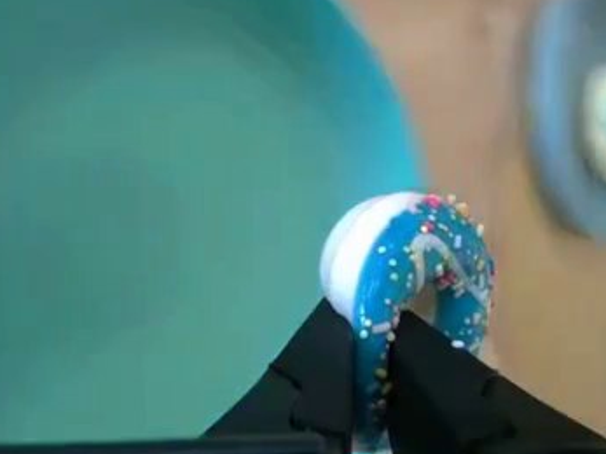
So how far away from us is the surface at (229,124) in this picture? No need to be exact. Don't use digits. Eighteen centimetres
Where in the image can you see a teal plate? (20,257)
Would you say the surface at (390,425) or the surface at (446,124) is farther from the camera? The surface at (446,124)
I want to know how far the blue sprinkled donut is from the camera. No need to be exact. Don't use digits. Ten centimetres
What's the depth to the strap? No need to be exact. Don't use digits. Not in view
